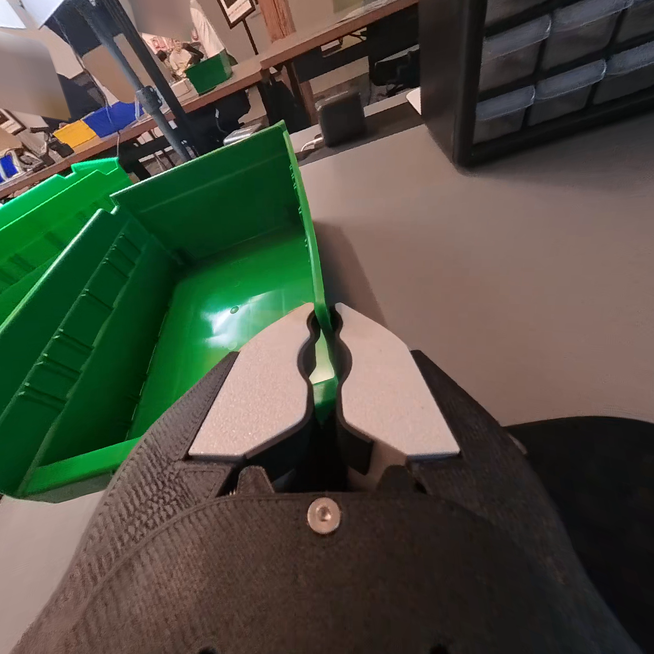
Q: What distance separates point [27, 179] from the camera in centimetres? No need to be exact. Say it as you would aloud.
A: One hundred sixty-three centimetres
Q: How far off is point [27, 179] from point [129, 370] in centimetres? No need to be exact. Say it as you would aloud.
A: Two hundred thirty-one centimetres
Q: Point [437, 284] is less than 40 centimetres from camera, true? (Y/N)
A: Y
